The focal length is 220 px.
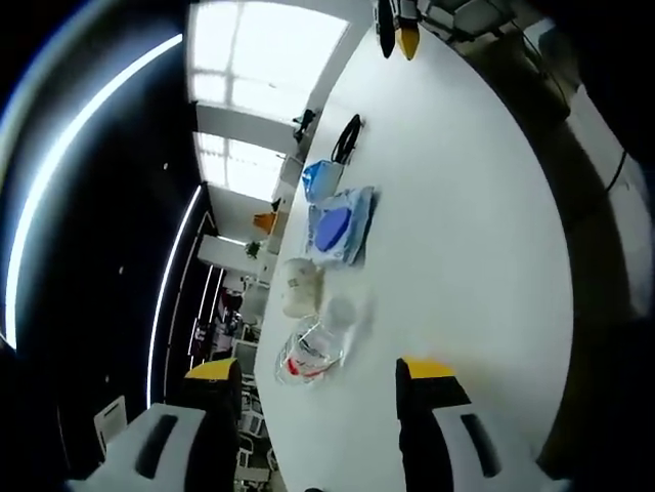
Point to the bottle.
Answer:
[307,349]

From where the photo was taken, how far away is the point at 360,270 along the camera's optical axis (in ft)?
0.84

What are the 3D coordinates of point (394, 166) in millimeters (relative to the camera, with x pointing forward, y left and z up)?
(239, -87, 116)

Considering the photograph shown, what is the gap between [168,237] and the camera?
3.63 metres

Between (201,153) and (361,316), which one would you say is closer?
(361,316)

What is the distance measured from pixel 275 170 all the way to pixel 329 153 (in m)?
3.75

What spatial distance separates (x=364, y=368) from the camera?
18.9cm

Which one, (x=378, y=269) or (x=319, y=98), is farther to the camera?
(x=319, y=98)

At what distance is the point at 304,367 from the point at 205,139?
4.50 metres

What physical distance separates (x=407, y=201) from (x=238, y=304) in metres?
3.13

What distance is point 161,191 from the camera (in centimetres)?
286.7

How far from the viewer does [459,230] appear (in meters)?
0.13

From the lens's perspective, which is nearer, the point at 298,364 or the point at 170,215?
the point at 298,364

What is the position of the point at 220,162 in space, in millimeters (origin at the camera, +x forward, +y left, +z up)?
(3916, 2191, 2098)

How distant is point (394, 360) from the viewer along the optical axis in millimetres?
156

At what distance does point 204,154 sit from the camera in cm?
367.3

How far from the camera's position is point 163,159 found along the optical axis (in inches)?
99.89

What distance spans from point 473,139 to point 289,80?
284.5 centimetres

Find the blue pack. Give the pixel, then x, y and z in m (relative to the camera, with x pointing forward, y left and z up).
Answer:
(338, 228), at (0.318, -0.022, 0.049)
